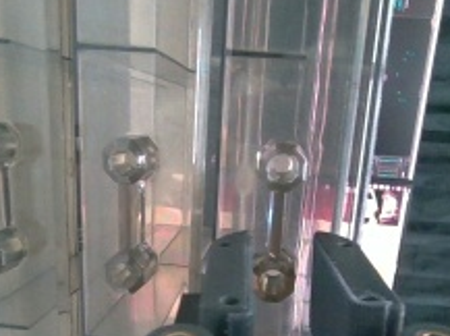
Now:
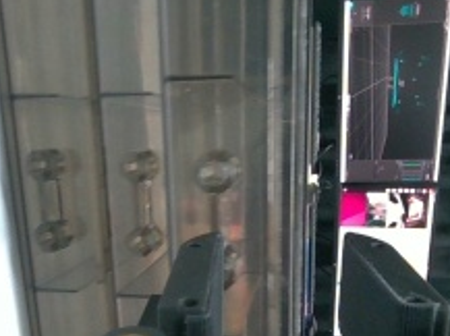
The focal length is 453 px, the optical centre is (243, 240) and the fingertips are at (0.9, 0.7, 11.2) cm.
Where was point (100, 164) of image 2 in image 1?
[71, 151]
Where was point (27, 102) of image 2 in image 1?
out of view
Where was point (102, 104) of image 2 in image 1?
[78, 62]
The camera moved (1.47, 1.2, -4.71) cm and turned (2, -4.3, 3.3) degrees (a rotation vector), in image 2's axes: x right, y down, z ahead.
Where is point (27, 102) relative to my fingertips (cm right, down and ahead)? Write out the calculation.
Match in image 1: out of view, so can't triangulate
Depth ≈ 14.7 cm
Right of the camera = (x - centre x) · depth / focal length = (27 - 243) · 14.7 / 453 = -7.0 cm
Down from the camera = (y - centre y) · depth / focal length = (102 - 240) · 14.7 / 453 = -4.5 cm
Offset = (right, down, depth) - fingertips = (-7.0, -4.5, 14.7) - (0.9, 0.7, 11.2) = (-7.9, -5.2, 3.5) cm
Between the fingers? no
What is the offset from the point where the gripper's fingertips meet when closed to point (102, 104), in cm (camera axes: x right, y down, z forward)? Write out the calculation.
Match in image 1: (78, 62)
Lens distortion: small
With the camera's turn undone = (78, 62) rotated by (-2, 4.3, -3.3) degrees = (108, 93)
Shift in y = 93 - 104 = -11 px
Pixels from centre = 93 - 240 = -147 px
Depth = (focal length · move down - pixels from centre · move ahead) / shift = (453 · 1.2 - (-147) · (-4.71)) / (-11) = (543.6 - 692.37) / (-11) = -148.77 / (-11) = 13.5 cm
Right of the camera = (x - centre x) · depth / focal length = (102 - 243) · 13.5 / 453 = -4.2 cm
Down from the camera = (y - centre y) · depth / focal length = (104 - 240) · 13.5 / 453 = -4.1 cm
Offset = (right, down, depth) - fingertips = (-4.2, -4.1, 13.5) - (0.9, 0.7, 11.2) = (-5.1, -4.8, 2.3) cm
Between the fingers? no
